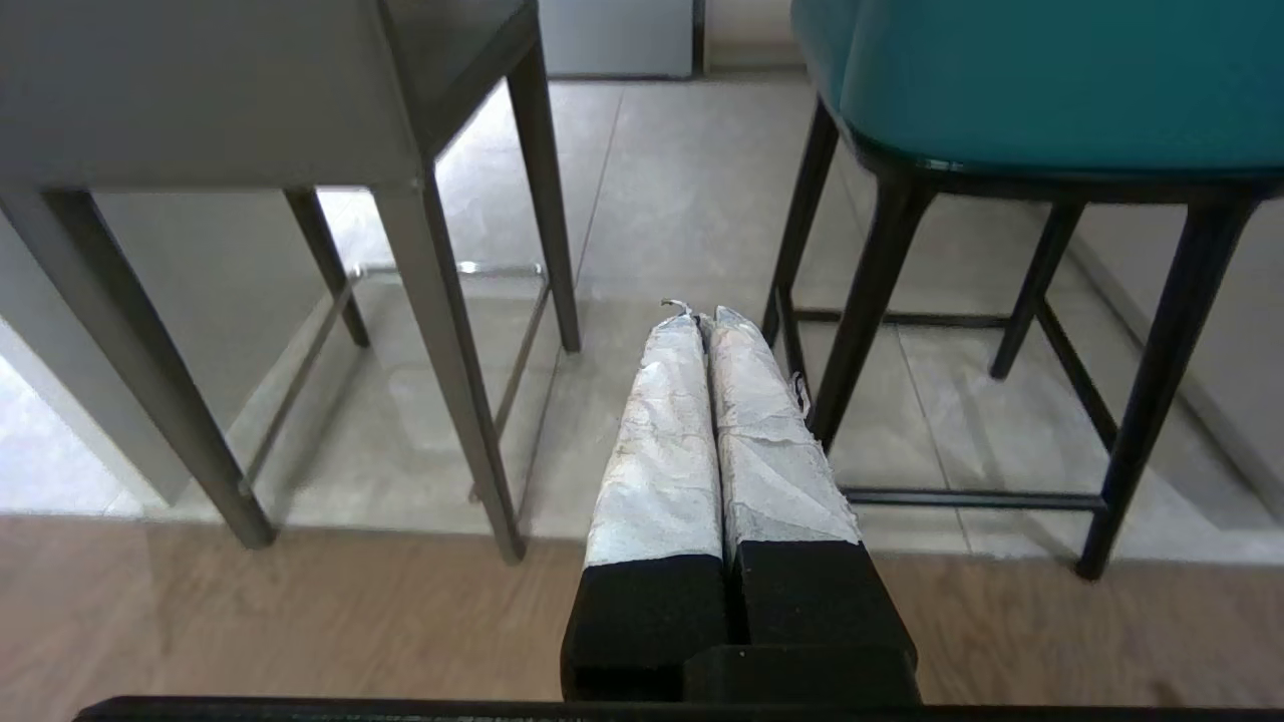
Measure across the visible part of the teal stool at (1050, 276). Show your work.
Actual size ≈ 48.0 cm
Edge pixels: (780, 251), (1216, 292)
Size in the image = √((1216 - 780)² + (292 - 251)²) = 438 px
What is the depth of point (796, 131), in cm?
183.1
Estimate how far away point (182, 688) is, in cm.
76.2
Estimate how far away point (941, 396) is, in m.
1.066
